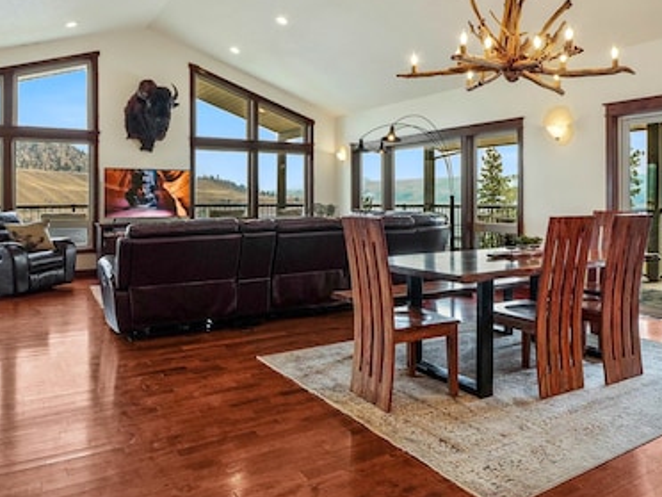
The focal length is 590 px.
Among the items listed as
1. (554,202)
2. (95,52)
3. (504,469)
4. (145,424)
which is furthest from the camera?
(95,52)

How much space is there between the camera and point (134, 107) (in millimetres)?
9021

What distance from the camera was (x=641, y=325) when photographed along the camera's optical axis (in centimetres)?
525

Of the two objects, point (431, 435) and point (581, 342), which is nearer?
point (431, 435)

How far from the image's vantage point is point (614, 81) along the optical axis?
5.72 meters

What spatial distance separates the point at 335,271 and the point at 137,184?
4.90 meters

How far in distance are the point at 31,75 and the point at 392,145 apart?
17.5ft

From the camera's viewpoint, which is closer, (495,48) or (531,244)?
(495,48)

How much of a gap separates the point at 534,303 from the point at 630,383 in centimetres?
72

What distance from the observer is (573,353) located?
3459mm

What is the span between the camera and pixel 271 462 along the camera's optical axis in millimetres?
2628

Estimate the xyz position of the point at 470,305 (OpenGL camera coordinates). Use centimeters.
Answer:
(143, -57, -601)

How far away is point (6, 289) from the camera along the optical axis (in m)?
6.82

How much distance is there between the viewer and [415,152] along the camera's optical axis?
8871 mm

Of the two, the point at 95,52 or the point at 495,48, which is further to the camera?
the point at 95,52

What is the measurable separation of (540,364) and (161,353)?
2.65 meters

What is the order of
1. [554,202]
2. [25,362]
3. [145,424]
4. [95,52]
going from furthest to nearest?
[95,52], [554,202], [25,362], [145,424]

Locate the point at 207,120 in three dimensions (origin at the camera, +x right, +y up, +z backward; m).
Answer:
(-2.06, 2.15, -9.86)

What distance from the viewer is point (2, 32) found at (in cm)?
738

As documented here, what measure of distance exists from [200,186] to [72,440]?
7.37 m

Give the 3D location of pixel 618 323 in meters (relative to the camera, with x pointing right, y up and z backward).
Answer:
(1.78, -0.46, -3.62)

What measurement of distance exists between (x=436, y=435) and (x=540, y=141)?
15.4 feet

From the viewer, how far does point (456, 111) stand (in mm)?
7842
